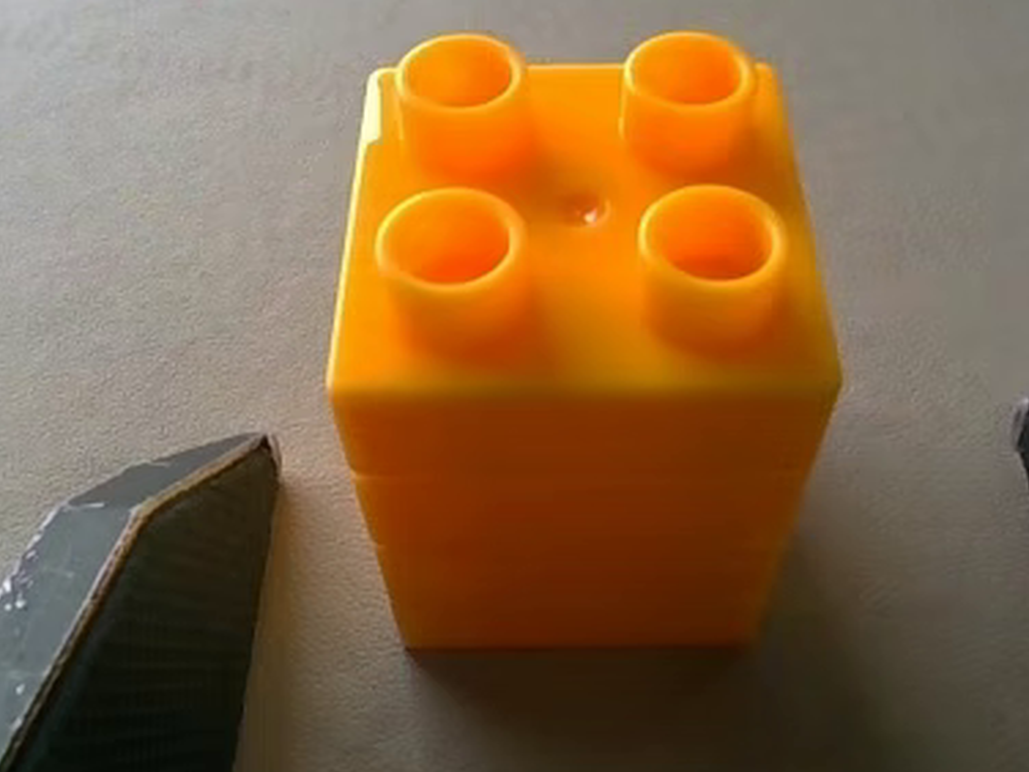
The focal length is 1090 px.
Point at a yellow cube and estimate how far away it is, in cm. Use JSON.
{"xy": [581, 335], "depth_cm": 6.9}
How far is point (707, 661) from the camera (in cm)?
9.4
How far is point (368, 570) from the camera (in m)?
0.10
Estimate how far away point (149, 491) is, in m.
0.08
